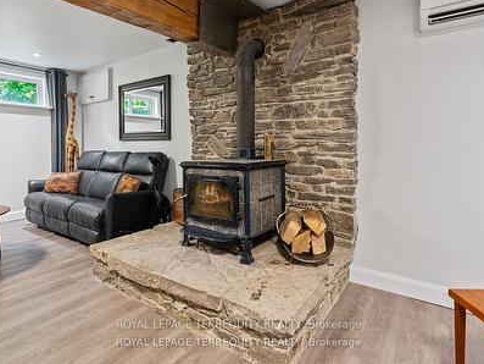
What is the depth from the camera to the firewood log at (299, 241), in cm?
204.5
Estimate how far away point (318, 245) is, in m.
2.043
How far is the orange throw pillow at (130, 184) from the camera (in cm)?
330.0
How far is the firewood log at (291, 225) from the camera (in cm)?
210.4
